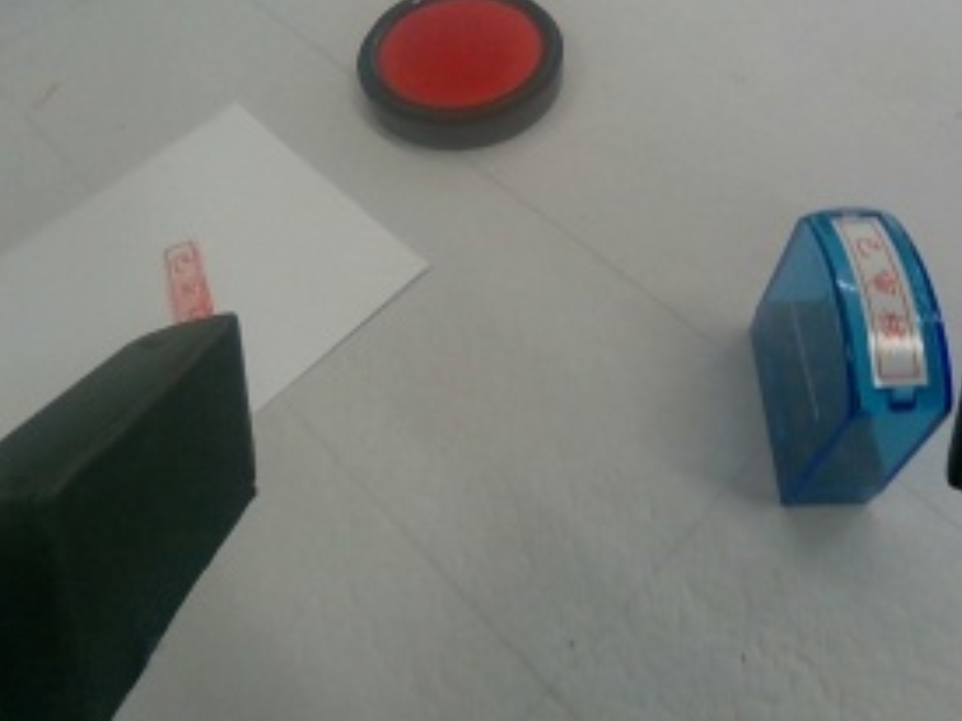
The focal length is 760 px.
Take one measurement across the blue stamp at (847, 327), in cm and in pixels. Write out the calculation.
True size ≈ 6.5 cm
Edge pixels: (828, 210), (875, 496)
Apparent size = sqrt((875 - 828)^2 + (496 - 210)^2) = 290 px
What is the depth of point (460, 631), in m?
0.171
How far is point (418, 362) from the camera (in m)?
0.207
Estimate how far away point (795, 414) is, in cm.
16.9
